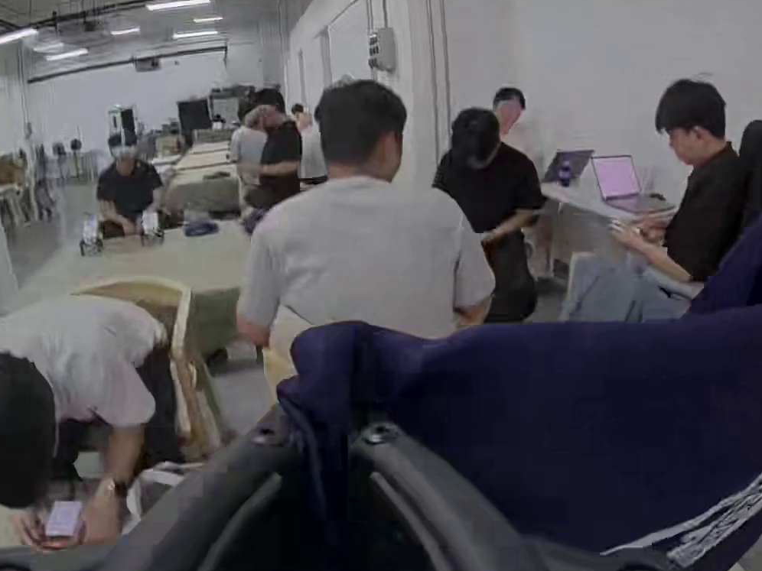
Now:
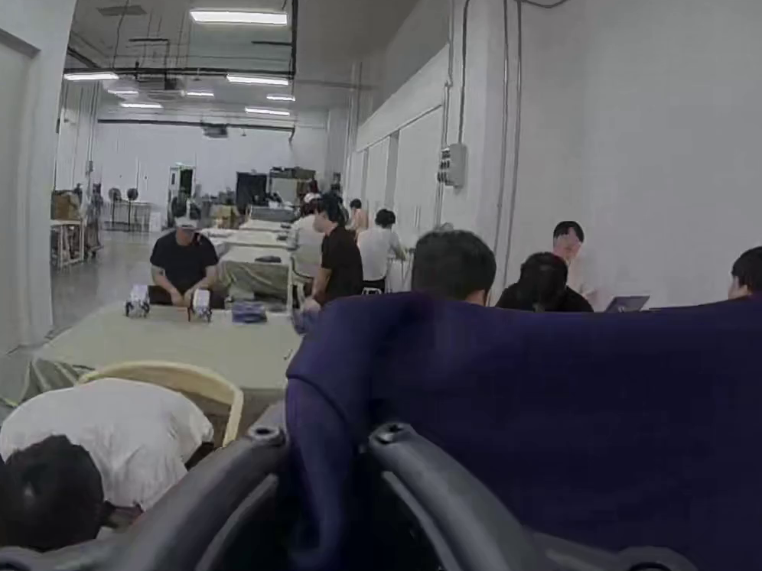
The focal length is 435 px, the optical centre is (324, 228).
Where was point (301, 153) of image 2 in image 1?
[237, 69]
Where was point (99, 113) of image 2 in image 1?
[28, 73]
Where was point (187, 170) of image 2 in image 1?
[127, 111]
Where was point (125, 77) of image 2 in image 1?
[45, 30]
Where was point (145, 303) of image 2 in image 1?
[98, 239]
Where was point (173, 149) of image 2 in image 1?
[108, 92]
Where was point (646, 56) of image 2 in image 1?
out of view
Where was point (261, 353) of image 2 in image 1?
[213, 259]
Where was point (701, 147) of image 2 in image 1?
out of view
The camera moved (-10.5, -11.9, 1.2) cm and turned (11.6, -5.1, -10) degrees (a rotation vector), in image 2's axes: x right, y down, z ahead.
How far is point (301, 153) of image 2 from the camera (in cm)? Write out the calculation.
Same point in image 1: (237, 69)
Lens distortion: too large to triangulate
Depth ≈ 727.8 cm
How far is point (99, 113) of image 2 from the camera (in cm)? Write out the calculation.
Same point in image 1: (28, 73)
Lens distortion: too large to triangulate
Depth ≈ 682.1 cm
